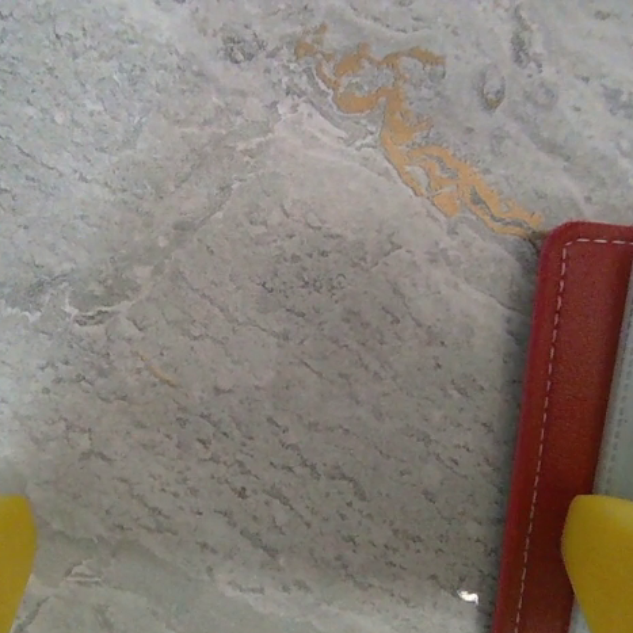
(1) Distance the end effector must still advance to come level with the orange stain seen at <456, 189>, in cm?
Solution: 3.3 centimetres forward.
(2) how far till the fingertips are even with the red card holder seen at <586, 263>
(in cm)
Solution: 2.1 centimetres forward.
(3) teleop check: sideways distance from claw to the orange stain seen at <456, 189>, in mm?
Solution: Approximately 30 millimetres right.
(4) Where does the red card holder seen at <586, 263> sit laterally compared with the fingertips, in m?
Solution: Roughly 0.051 metres right for the red card holder seen at <586, 263>.
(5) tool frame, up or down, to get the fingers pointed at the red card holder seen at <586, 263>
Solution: In the tool frame, the vertical direction toward the red card holder seen at <586, 263> is up.
